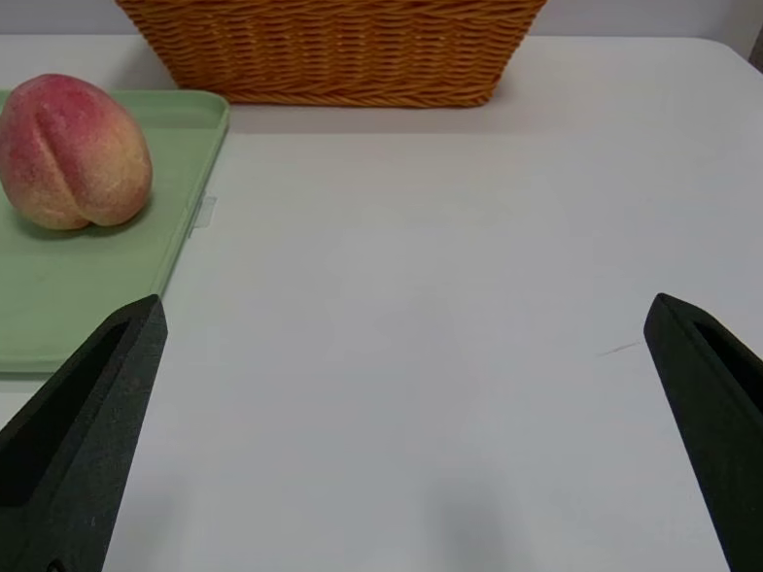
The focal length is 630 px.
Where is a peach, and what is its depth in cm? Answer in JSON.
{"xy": [72, 152], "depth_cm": 28.7}
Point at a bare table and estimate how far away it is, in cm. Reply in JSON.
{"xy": [451, 281], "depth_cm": 30.2}
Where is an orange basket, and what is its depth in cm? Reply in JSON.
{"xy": [329, 47], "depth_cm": 41.0}
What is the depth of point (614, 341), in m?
0.27
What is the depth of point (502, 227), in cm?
33.6
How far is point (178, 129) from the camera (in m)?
0.42
